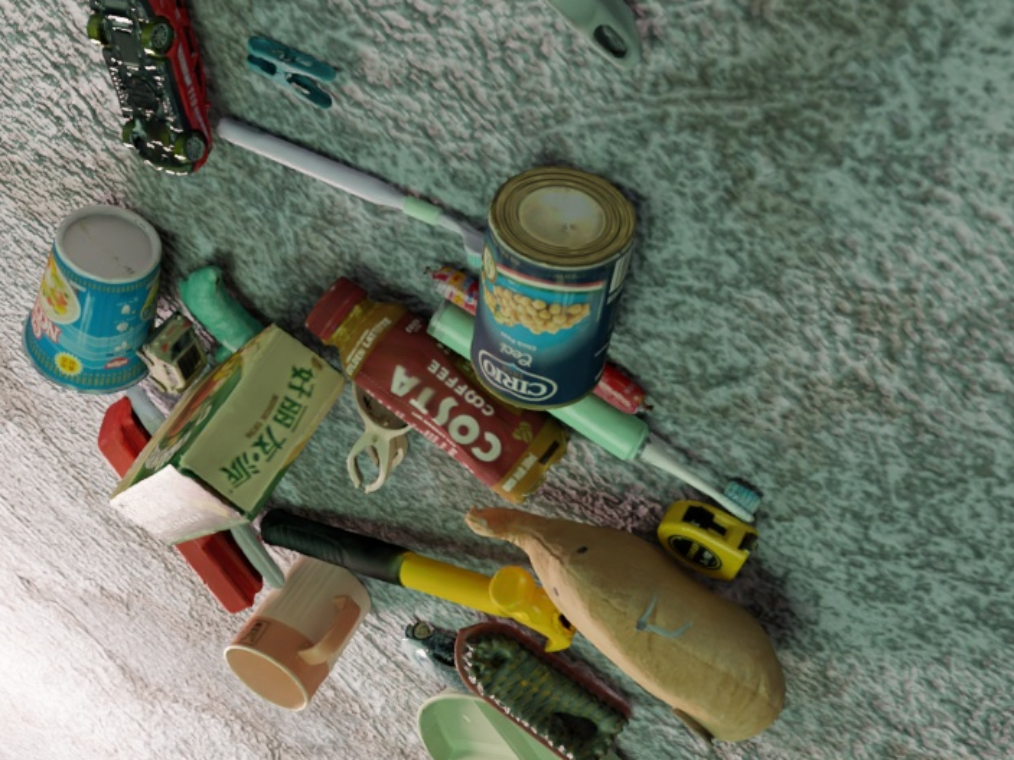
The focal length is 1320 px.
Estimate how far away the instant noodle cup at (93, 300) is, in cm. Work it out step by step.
Edge pixels: (93, 205), (93, 393)
True size ≈ 13.1 cm
Size in pixels = 393 - 205 = 188 px
Distance from the camera = focal length * true size / size in pixels = 1320 * 13.1 / 188 = 92.0 cm
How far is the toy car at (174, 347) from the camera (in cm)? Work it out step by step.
Edge pixels: (149, 377), (197, 330)
True size ≈ 4.7 cm
Size in pixels = sqrt((197 - 149)^2 + (377 - 330)^2) = 67 px
Distance from the camera = focal length * true size / size in pixels = 1320 * 4.7 / 67 = 92.6 cm
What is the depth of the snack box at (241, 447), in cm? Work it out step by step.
Edge pixels: (302, 342), (159, 539)
True size ≈ 16.6 cm
Size in pixels = sqrt((302 - 159)^2 + (539 - 342)^2) = 243 px
Distance from the camera = focal length * true size / size in pixels = 1320 * 16.6 / 243 = 90.2 cm
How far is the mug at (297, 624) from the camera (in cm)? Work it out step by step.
Edge pixels: (345, 569), (256, 693)
True size ≈ 12.7 cm
Size in pixels = sqrt((345 - 256)^2 + (693 - 569)^2) = 153 px
Distance from the camera = focal length * true size / size in pixels = 1320 * 12.7 / 153 = 109.6 cm
